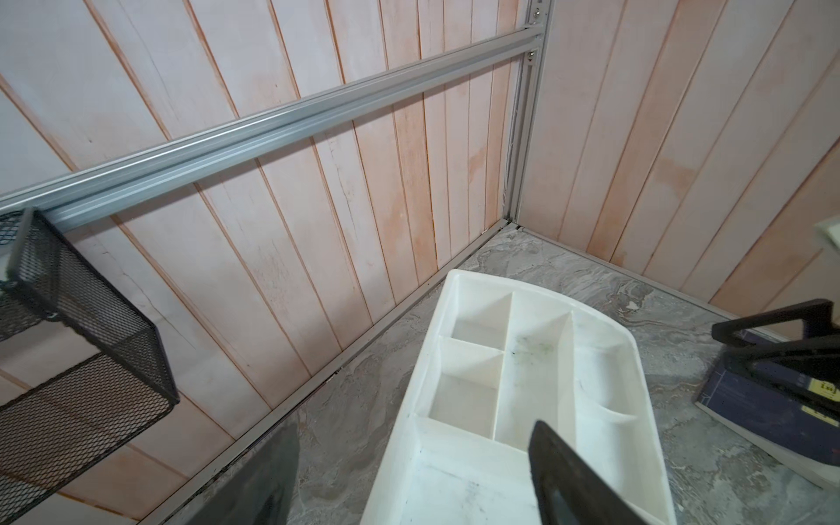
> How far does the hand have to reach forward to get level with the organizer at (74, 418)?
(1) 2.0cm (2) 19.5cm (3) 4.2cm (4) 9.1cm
4
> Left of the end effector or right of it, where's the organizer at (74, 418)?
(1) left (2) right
1
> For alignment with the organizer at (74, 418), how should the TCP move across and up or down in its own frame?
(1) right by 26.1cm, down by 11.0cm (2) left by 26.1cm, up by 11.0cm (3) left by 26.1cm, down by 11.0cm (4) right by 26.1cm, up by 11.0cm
3
